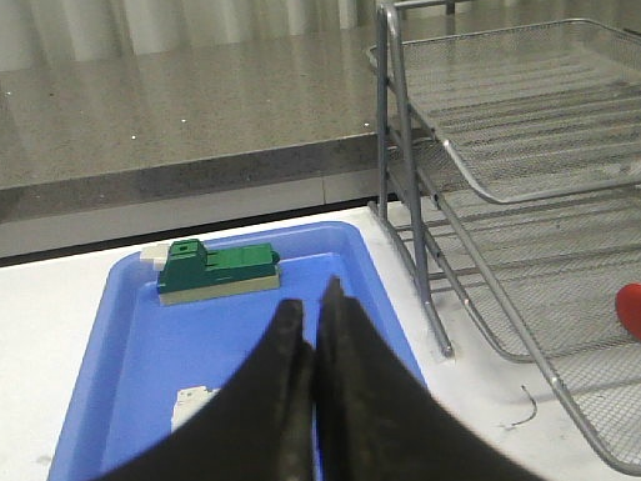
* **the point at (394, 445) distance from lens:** 7.2 centimetres
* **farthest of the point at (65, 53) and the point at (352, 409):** the point at (65, 53)
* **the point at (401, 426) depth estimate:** 7.6 centimetres
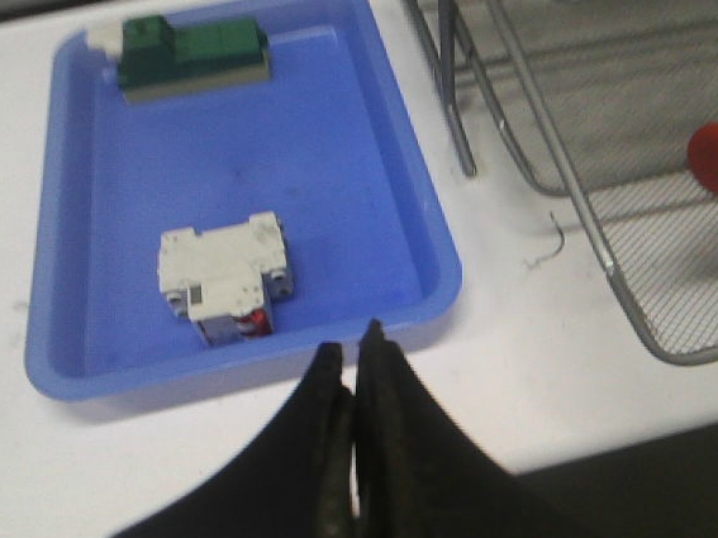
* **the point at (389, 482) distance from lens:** 7.6 centimetres
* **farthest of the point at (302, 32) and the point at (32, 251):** the point at (302, 32)
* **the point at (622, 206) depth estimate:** 42.4 centimetres
